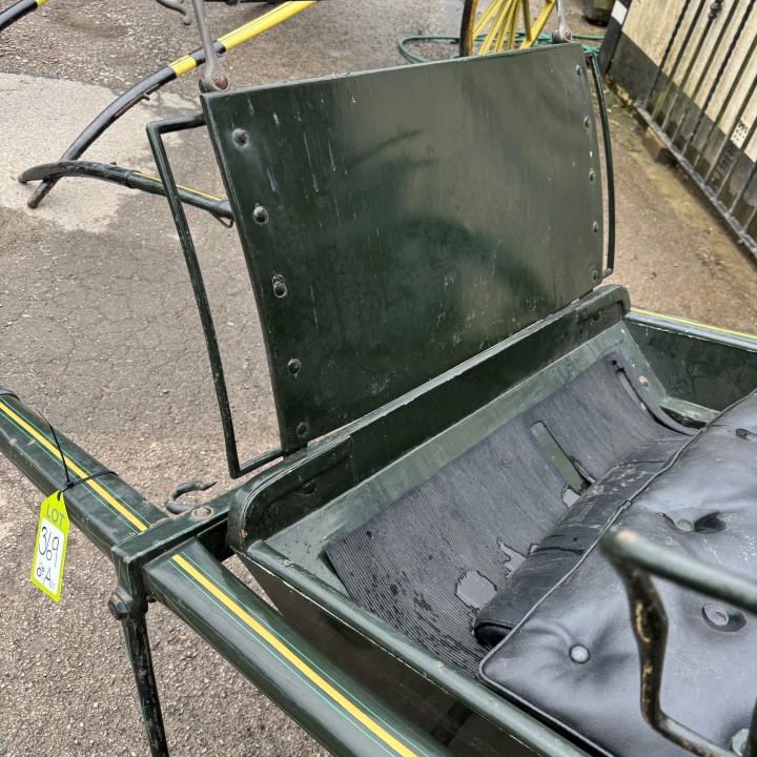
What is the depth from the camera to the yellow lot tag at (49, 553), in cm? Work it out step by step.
Opposite edges: (57, 491), (44, 593)
Actual span parallel to the image plane ≈ 17.0 cm
Span in pixels = √((57 - 44)² + (593 - 491)²) = 103 px
Focal length ≈ 810 px
Distance = focal length · actual span / span in pixels = 810 · 17.0 / 103 = 133.7 cm
